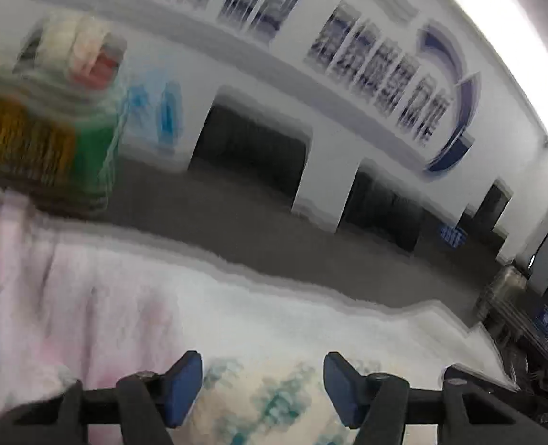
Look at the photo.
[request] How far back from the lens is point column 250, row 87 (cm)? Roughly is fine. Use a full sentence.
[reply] The distance from the camera to point column 250, row 87 is 231 cm.
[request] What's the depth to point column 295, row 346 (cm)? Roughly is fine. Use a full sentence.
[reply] Point column 295, row 346 appears at a camera distance of 35 cm.
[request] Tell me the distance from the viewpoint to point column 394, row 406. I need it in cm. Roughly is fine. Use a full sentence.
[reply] Seen from the camera, point column 394, row 406 lies at a depth of 8 cm.
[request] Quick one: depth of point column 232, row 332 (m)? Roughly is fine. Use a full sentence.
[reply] Point column 232, row 332 lies at roughly 0.32 m from the camera.
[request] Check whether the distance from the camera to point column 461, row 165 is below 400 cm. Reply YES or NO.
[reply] YES
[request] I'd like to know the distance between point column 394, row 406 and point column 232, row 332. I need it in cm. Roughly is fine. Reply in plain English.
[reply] Straight-line distance, point column 394, row 406 to point column 232, row 332: 25 cm.
